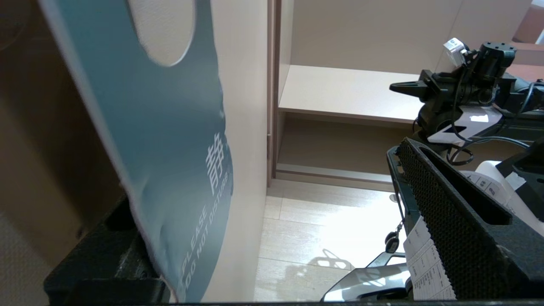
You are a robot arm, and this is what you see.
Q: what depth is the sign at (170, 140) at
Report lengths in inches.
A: 3.6
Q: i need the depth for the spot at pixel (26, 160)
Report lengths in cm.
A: 7.8
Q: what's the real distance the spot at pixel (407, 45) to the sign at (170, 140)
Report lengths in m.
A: 1.556
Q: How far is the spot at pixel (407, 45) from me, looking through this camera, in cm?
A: 136.1
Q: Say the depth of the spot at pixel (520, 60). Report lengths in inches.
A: 48.5
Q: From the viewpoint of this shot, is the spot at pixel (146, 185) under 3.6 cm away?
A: Nope.
